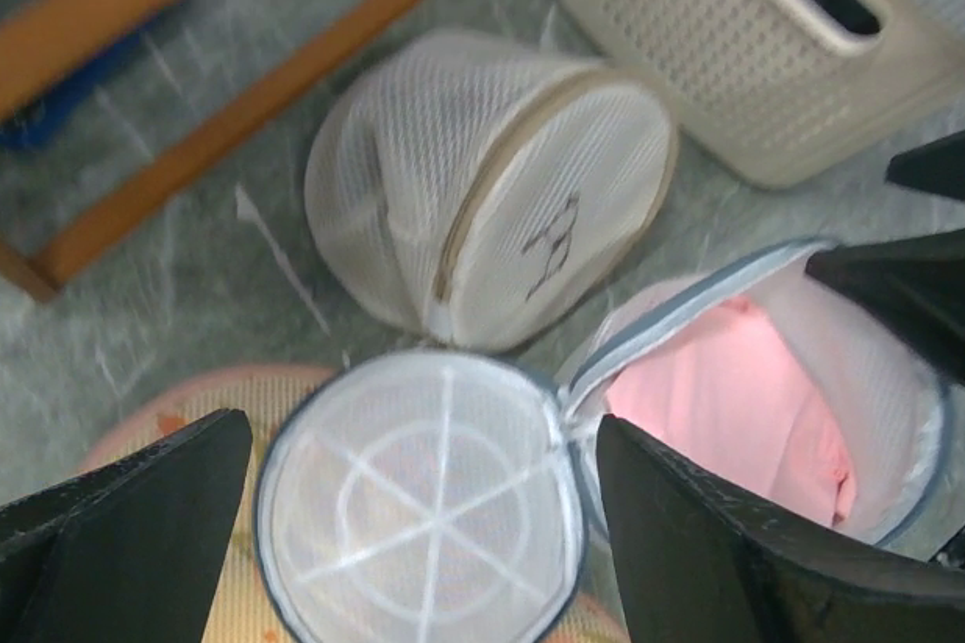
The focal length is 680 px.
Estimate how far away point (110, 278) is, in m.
0.357
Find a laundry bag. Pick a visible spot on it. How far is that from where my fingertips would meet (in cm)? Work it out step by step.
Where the fingertips would meet: pixel (421, 426), depth ≈ 14.9 cm
Laundry bag: pixel (494, 152), depth ≈ 27.1 cm
Ahead = object depth − fingertip depth = 27.1 − 14.9 = 12.2 cm
Right of the fingertips ≈ 2.4 cm
Down from the fingertips ≈ -9.6 cm
Total distance = √(ahead² + right² + down²) = √(12.2² + 2.4² + (-9.6)²) = 15.7 cm
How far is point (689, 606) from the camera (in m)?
0.094
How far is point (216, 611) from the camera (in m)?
0.299
